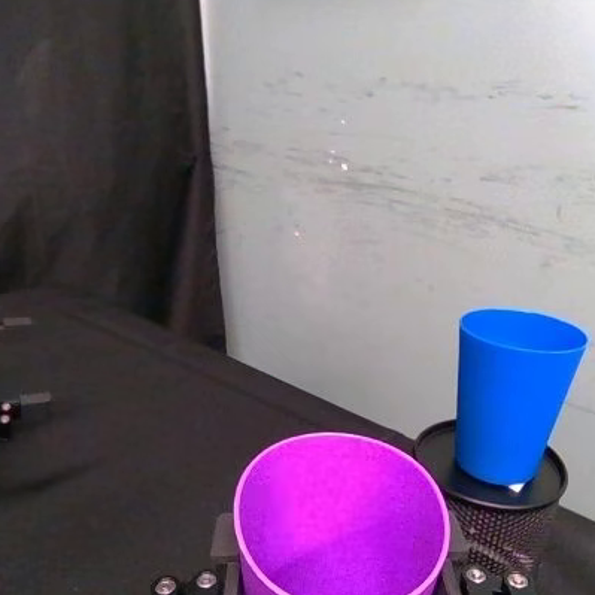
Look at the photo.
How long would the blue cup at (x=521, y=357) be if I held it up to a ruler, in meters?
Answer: 0.098m.
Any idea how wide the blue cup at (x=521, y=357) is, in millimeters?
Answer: 51mm.
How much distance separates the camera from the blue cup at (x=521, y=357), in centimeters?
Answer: 27.8cm.
